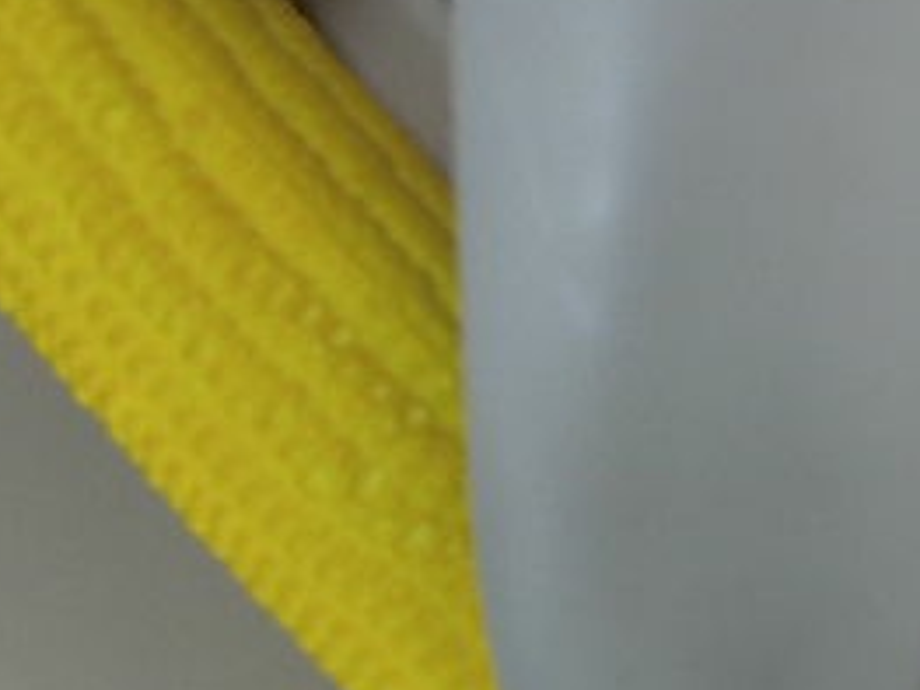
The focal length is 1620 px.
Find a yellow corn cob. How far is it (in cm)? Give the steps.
Position in the image: (127, 131)
Endpoints: (73, 392), (388, 119)
Apparent span = √((388 - 73)² + (392 - 119)²) = 417 px
Real span ≈ 5.1 cm
Depth = focal length · real span / apparent span = 1620 · 5.1 / 417 = 19.8 cm
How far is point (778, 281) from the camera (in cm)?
11.9
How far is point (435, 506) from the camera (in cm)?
18.2
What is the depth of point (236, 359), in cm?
18.6
